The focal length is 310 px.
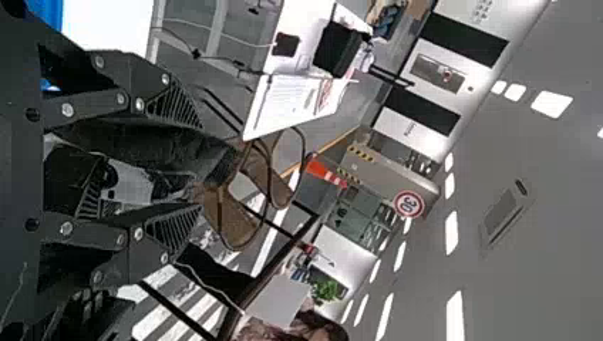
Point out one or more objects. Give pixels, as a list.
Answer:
- pouch [178,145]

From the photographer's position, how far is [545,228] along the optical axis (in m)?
2.77

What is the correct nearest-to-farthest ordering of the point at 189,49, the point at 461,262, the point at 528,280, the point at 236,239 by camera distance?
the point at 189,49 < the point at 236,239 < the point at 528,280 < the point at 461,262

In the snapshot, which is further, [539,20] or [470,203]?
[539,20]

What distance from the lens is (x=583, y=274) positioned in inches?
82.84

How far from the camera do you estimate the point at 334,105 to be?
6.846 ft

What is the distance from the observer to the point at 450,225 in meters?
5.40

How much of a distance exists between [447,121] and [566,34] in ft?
11.84

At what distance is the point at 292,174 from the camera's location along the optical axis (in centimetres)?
474.3

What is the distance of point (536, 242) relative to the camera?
9.129 feet

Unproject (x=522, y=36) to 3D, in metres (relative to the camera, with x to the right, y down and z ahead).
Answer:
(5.255, -3.175, 7.268)

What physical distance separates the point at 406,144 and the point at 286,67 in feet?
27.29

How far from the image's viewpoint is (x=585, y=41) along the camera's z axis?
4.07 meters

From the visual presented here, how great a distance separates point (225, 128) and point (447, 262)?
12.870 feet

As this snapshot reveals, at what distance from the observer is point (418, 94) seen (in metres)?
8.41

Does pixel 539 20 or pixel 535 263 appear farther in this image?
pixel 539 20

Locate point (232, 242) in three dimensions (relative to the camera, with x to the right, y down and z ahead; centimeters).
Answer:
(-39.4, 41.6, 174.2)

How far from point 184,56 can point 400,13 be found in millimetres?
4145
